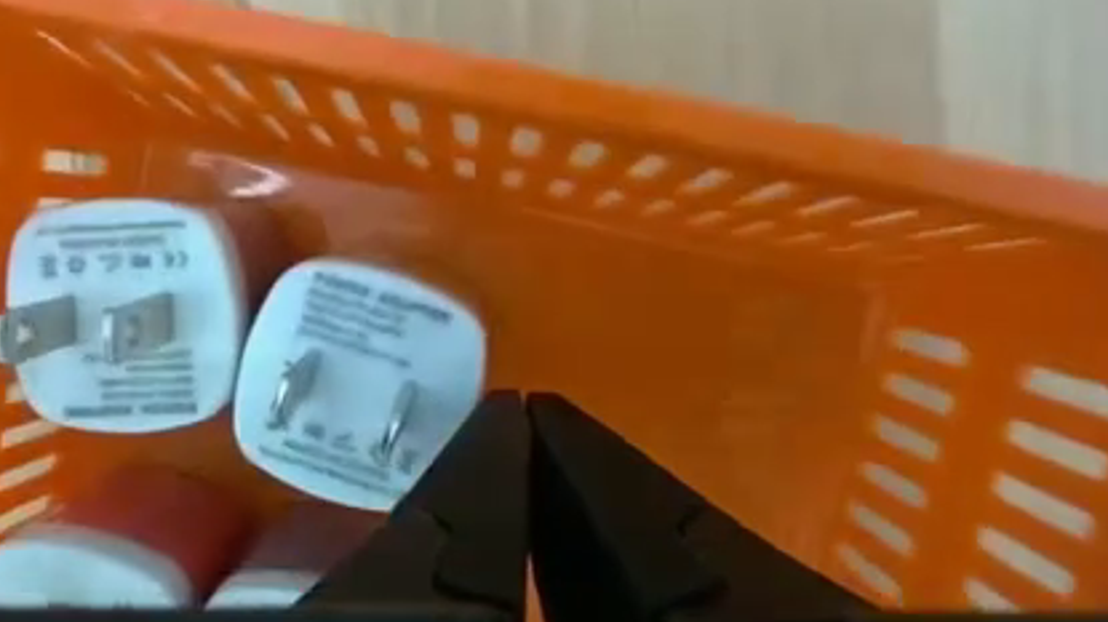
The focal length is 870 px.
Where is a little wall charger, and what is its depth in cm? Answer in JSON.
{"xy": [364, 353], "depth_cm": 10.1}
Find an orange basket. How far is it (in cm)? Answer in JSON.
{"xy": [927, 345], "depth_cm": 12.1}
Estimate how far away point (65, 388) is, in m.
0.10
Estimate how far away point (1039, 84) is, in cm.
12.9
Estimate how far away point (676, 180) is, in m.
0.10
